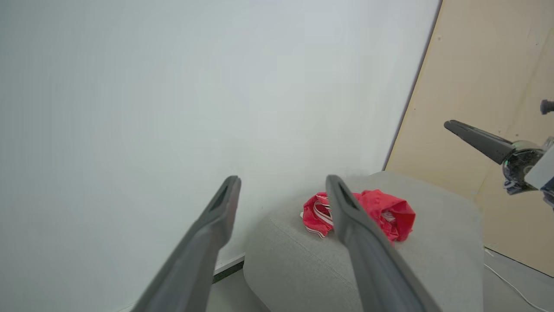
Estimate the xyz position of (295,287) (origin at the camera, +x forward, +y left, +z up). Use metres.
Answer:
(0.514, -0.047, -0.303)

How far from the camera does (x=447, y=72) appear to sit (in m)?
1.274

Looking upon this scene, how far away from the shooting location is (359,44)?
0.872 metres

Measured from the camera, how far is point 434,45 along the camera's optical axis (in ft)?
4.233

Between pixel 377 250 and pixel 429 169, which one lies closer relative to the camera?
pixel 377 250

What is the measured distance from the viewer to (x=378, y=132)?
1.368 metres

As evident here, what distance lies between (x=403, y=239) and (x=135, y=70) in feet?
2.350

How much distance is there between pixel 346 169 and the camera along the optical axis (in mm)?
1226

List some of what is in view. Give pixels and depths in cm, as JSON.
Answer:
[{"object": "bare beige board panel", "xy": [476, 65], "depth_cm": 116.7}]

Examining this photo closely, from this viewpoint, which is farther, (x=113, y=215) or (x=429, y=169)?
(x=429, y=169)

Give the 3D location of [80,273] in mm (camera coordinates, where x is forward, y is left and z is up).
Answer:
(438, 431, -239)

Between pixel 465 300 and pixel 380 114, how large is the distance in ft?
3.529

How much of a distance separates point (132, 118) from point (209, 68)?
20.1cm

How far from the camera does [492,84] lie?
1.138 m

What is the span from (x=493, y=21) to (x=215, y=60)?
1.548 meters

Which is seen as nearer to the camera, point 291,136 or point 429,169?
point 291,136

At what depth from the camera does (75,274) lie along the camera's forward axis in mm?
432

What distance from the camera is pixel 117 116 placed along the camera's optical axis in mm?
395
